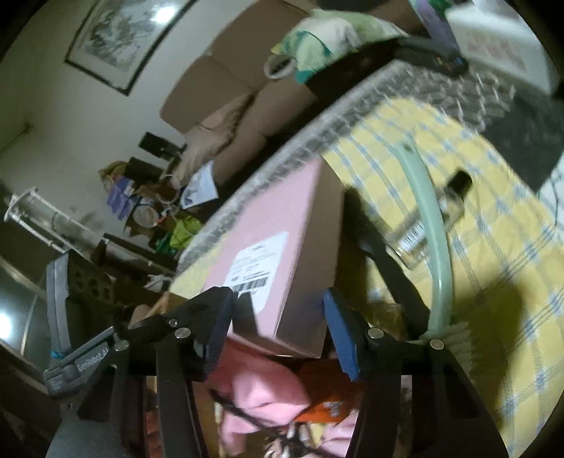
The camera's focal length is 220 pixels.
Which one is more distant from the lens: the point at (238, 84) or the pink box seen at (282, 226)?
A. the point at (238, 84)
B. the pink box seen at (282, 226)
A
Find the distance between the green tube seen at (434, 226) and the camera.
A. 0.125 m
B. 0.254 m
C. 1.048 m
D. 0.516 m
A
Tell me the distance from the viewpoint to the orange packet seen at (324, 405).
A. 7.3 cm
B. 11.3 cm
B
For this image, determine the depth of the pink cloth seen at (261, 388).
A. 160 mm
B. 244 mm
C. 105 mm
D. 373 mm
C
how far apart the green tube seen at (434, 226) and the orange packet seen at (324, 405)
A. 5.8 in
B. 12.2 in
A
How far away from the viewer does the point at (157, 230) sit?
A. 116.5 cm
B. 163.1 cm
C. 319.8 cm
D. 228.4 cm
B
